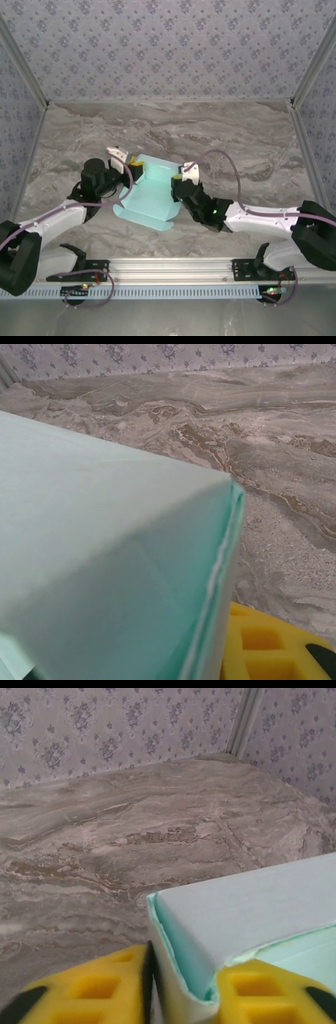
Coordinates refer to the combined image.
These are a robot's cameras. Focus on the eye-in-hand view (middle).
In the real scene, pixel <257, 607> and pixel <141, 390> are separated by 0.428 metres, point to point.
Of pixel <138, 354> and pixel <303, 497>, the one sitting further away is pixel <138, 354>.
Pixel <141, 390> is at a depth of 0.500 metres.
Between pixel <257, 607> and pixel <238, 442>, the one closer to the camera is pixel <257, 607>.
In the depth comparison of pixel <249, 373> and pixel <151, 367>, the closer one is pixel <249, 373>.
Pixel <249, 373> lies at a distance from pixel <238, 442> of about 0.186 metres.
